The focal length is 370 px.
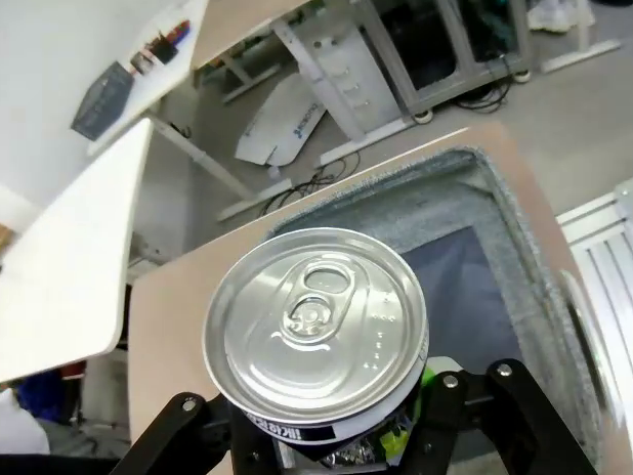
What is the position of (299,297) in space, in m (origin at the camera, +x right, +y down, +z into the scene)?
(-0.005, 0.016, 0.098)

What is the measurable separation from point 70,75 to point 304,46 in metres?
1.44

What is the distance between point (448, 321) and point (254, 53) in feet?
8.46

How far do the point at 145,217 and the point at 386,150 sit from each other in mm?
1223

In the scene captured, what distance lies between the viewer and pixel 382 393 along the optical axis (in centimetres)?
7.9

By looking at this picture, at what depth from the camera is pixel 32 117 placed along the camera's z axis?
1350 mm

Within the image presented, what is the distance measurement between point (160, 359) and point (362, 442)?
18.46 inches

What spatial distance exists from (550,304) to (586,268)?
0.823ft

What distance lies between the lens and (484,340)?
291mm

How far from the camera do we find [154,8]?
2.15 metres

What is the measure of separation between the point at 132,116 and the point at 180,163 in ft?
3.27

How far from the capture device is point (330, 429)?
0.257 feet

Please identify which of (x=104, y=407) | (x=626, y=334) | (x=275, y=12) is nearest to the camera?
(x=626, y=334)

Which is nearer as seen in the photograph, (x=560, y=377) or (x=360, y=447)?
(x=360, y=447)

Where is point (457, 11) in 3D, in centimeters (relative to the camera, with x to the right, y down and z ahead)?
(49.0, -79.5, 107.1)

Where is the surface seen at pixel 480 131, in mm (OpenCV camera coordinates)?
(185, -120, 380)

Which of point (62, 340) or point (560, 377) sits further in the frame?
point (62, 340)

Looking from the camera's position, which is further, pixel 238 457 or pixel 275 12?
pixel 275 12

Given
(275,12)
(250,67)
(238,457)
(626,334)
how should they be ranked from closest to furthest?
(238,457), (626,334), (275,12), (250,67)

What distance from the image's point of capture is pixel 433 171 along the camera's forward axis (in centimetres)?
31.4

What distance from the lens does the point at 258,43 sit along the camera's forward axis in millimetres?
2411

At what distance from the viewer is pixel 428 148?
1.328 feet

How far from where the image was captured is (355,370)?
0.08m
